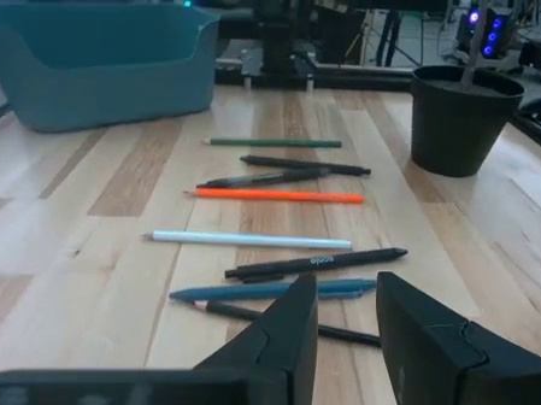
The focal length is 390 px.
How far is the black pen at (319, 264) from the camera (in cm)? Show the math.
Actual size ~ 14.3 cm
Edges: (225, 276), (404, 254)
Size in pixels = sqrt((404 - 225)**2 + (276 - 254)**2) = 180 px
Distance from the camera = focal length * actual size / size in pixels = 390 * 14.3 / 180 = 31.0 cm
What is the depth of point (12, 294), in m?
0.262
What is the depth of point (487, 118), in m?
0.396
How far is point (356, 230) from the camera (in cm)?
35.0
